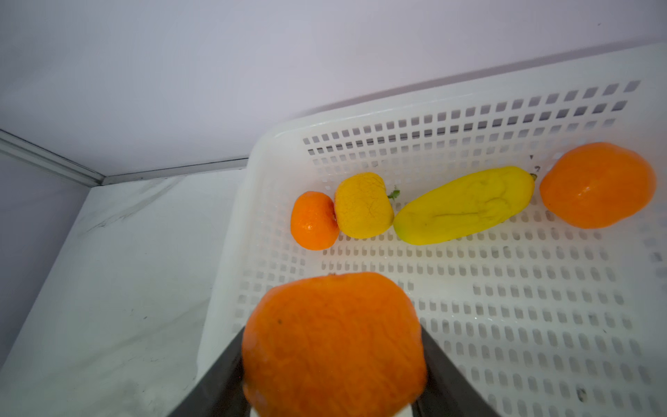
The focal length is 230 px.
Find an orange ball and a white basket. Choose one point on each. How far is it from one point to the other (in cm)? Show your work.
Orange ball: at (334, 325), depth ≈ 6.6 cm
White basket: at (541, 325), depth ≈ 19.0 cm
Offset in the image plane ≈ 18.2 cm
Depth offset = 19.0 - 6.6 = 12.4 cm
Total distance = √(offset in the image plane² + depth offset²) = √(18.2² + 12.4²) = 22.0 cm
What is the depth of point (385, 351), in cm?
6.5
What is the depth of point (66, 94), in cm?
33.9
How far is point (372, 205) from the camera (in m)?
0.217
